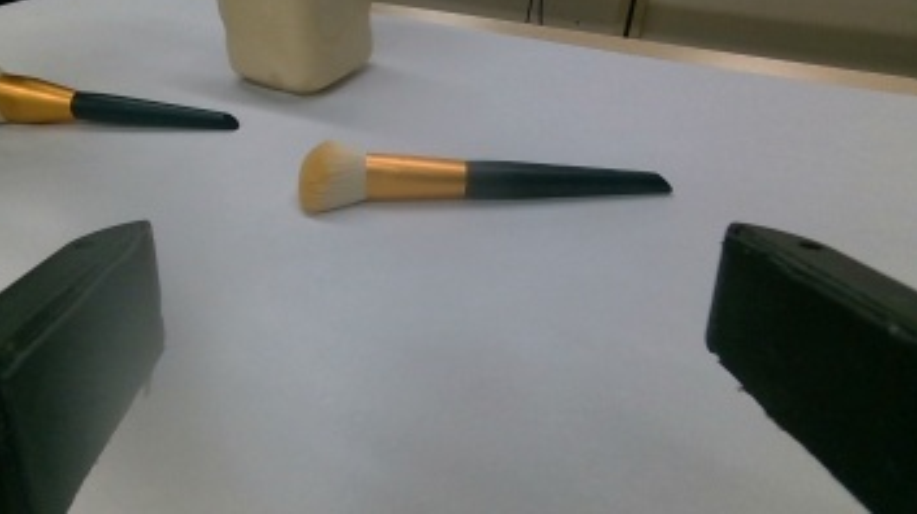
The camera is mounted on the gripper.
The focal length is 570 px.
Actual length of the copper ferrule at column 406, row 177, please. [centimetres] Leave out the unit. 4.5
Quick one: is the copper ferrule at column 406, row 177 under 4cm wide? yes
How far away from the viewer does the dark tapered handle at column 497, row 180 sit in centimetres? Leave out the unit. 26.0
Work out how far the copper ferrule at column 406, row 177 is from the camera's viewpoint. [centimetres] Leave out the unit. 25.9
